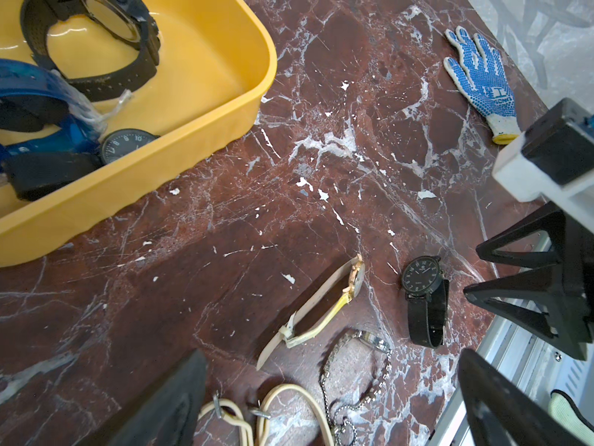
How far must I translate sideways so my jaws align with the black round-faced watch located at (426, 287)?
8.4 centimeters to the right
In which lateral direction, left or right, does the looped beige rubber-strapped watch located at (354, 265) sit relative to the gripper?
right
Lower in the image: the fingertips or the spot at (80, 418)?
the spot at (80, 418)
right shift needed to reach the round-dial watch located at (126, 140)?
no
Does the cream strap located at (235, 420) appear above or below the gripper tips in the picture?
below
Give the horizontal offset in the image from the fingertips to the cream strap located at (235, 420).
6.3 centimeters to the left
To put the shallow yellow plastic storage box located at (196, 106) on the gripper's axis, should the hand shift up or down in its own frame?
up
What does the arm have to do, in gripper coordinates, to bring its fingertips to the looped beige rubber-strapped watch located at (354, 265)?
1.7 centimeters to the right, 4.2 centimeters down, 11.6 centimeters forward
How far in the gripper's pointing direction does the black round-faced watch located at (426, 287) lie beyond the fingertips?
around 11.6 centimeters
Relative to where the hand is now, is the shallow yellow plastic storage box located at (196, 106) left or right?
left
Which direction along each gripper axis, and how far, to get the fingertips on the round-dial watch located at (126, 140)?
15.5 centimeters to the left, 5.5 centimeters up, 13.0 centimeters forward
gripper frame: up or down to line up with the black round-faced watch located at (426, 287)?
down
